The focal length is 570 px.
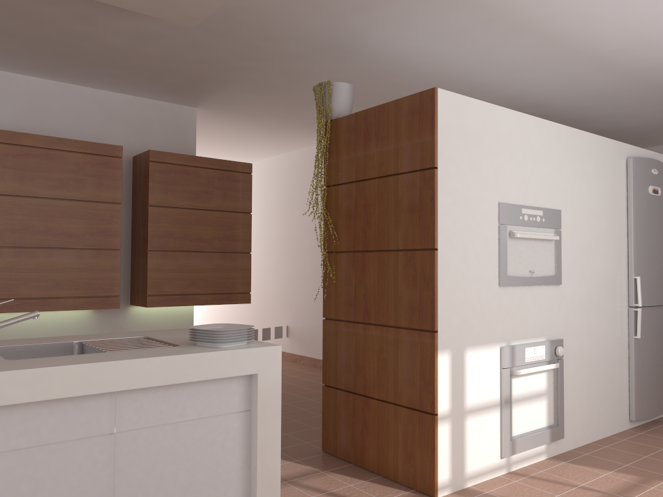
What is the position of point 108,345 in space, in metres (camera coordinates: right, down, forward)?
(-0.89, 0.39, 2.29)

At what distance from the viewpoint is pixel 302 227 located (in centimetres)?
666

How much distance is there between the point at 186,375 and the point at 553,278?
7.61 ft

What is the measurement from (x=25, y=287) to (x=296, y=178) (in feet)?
11.6

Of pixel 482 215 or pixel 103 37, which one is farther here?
pixel 103 37

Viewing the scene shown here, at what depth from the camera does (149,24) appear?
3292mm

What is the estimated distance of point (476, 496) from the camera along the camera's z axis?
2795 millimetres

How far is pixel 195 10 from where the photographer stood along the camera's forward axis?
280 cm

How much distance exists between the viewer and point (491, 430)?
3.04 m

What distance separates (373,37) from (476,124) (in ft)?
3.02

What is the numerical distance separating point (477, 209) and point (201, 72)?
7.46ft

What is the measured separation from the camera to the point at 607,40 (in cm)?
349

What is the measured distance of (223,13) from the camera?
315 cm

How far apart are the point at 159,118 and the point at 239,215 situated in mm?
1051

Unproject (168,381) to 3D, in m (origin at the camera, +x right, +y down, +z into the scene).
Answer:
(-0.56, 0.46, 1.98)

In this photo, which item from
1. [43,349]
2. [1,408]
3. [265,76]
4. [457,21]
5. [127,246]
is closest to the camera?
[1,408]

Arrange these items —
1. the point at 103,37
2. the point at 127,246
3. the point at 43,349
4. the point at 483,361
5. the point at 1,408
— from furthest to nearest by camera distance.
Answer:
the point at 127,246 → the point at 103,37 → the point at 483,361 → the point at 43,349 → the point at 1,408

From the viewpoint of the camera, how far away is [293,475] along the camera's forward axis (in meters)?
3.06

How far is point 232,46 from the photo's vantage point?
143 inches

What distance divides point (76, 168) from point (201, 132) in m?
2.06

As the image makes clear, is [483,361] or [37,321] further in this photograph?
[37,321]

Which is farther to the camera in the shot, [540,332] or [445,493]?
[540,332]

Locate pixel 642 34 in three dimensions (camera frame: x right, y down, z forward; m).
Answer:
(1.84, -1.27, 3.40)
